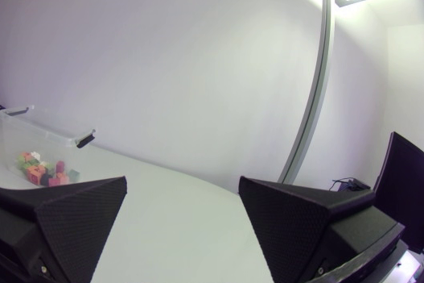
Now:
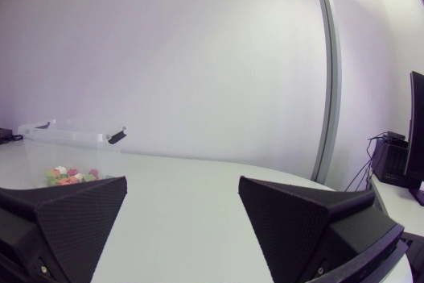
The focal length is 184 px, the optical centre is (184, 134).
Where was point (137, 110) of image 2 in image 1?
[113, 106]
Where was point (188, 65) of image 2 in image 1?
[170, 74]
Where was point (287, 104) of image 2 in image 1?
[258, 130]
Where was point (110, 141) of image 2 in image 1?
[78, 145]
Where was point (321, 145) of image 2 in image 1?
[280, 178]
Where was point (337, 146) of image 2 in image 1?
[300, 178]
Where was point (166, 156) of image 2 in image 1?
[132, 156]
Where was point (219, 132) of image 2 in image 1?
[185, 144]
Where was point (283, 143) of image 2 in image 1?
[246, 165]
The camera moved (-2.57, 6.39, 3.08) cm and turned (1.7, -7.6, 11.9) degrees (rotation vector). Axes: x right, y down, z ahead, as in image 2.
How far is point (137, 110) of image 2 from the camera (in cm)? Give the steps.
Same point in image 1: (113, 106)
Lens distortion: too large to triangulate
Depth by eye ≈ 78.6 cm
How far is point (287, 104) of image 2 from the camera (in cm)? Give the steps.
Same point in image 1: (258, 130)
Lens distortion: too large to triangulate
Depth by eye ≈ 76.7 cm
